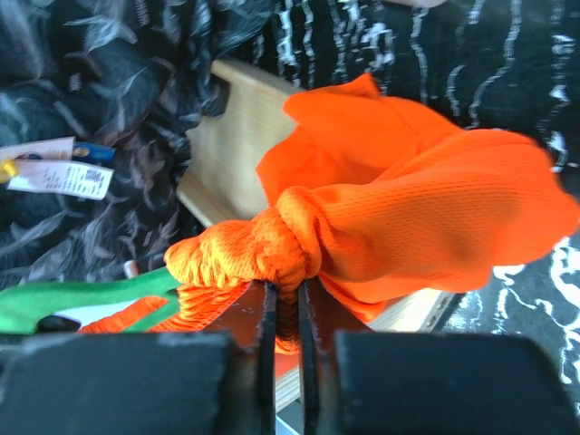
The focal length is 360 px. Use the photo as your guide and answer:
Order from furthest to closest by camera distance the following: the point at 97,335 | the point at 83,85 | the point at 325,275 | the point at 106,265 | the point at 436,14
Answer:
the point at 106,265 > the point at 83,85 > the point at 436,14 > the point at 325,275 > the point at 97,335

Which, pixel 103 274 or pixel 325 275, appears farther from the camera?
pixel 103 274

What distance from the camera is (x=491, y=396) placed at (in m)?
0.031

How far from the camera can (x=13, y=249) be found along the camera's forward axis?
0.438 m

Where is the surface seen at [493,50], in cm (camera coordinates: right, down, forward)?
(15.4, -13.2, 27.0)

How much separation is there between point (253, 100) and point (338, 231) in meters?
0.402

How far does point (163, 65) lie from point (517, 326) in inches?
17.76

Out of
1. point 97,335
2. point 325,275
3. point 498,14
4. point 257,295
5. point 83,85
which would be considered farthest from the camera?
point 83,85

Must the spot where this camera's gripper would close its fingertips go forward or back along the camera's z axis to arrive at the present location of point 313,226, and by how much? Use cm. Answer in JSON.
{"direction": "back", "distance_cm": 2.9}

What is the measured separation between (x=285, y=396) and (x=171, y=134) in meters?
0.429

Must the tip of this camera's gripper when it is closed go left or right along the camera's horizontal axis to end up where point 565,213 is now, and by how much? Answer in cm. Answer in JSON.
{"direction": "right", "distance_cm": 11.1}

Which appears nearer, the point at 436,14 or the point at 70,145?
the point at 436,14

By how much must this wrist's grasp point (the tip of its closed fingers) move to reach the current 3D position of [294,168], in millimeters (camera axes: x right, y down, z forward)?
(3, -84, 284)

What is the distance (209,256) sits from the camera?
12.4cm

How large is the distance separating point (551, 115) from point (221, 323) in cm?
28.0

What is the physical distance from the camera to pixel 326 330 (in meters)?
0.077

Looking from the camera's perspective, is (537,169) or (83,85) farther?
(83,85)

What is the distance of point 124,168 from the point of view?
0.489 metres

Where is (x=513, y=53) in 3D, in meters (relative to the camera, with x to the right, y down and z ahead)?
(0.164, -0.126, 0.261)

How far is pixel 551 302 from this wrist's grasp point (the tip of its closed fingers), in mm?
238

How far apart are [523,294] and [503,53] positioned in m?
0.189

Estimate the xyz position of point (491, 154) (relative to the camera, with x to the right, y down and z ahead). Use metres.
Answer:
(0.082, -0.028, 0.145)

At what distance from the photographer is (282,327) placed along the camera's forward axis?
0.117 m

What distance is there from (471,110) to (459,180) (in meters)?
0.192

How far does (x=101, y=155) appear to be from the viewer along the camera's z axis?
43.2cm

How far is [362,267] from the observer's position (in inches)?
5.24

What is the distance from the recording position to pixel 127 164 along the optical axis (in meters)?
0.491
